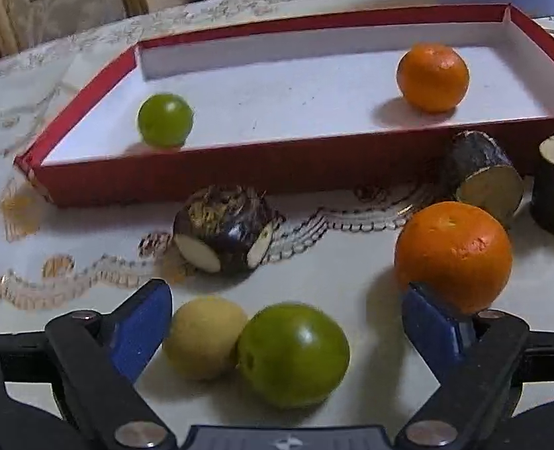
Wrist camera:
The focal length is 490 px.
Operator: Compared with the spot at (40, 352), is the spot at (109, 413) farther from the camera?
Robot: Nope.
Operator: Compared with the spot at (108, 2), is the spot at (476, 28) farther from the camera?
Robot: Nope.
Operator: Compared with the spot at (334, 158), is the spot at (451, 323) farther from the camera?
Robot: Nope.
